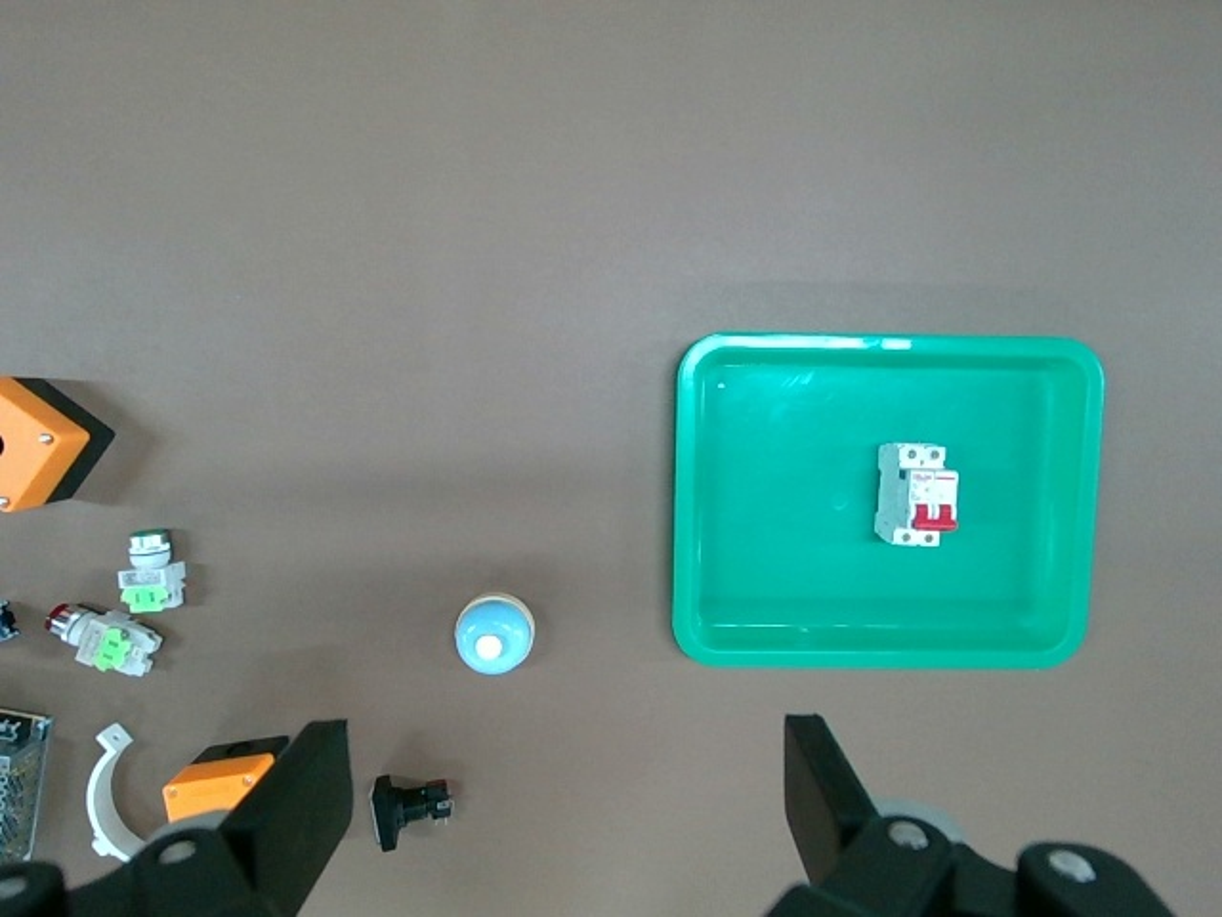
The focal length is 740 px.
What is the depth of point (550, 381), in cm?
59.5
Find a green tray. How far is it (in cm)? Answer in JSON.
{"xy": [787, 577], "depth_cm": 61.1}
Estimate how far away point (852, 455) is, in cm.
60.2
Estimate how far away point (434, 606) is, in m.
0.613
